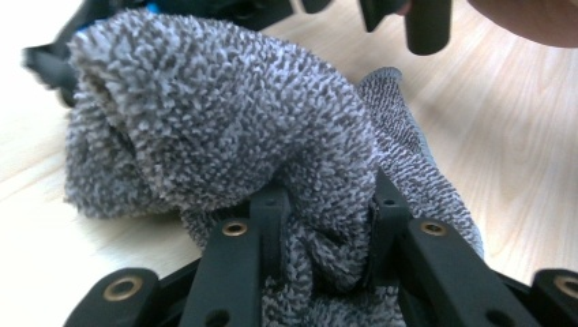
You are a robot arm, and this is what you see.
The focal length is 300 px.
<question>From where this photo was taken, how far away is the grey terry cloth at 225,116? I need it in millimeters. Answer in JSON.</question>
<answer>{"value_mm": 61}</answer>
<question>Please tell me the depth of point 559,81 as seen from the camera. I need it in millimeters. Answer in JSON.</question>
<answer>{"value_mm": 293}</answer>
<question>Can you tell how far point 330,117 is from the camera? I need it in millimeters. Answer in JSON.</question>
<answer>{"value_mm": 68}</answer>
